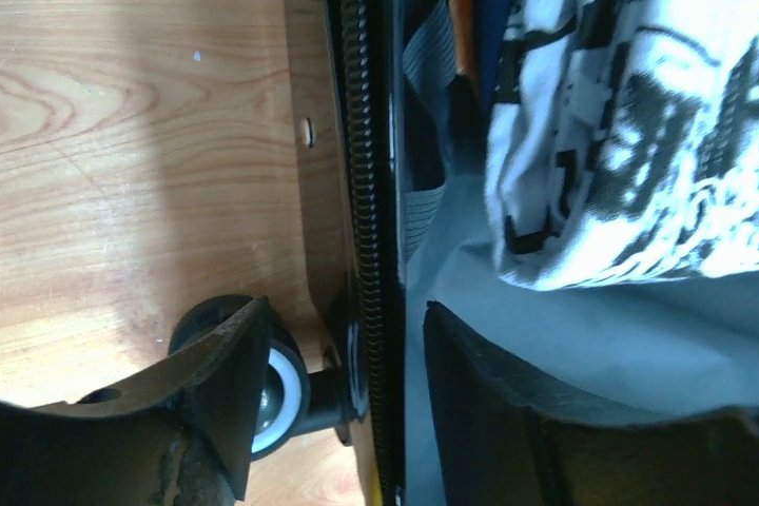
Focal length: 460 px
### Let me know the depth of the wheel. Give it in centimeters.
17.0 cm

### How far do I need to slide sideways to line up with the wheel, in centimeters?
left by 2.3 cm

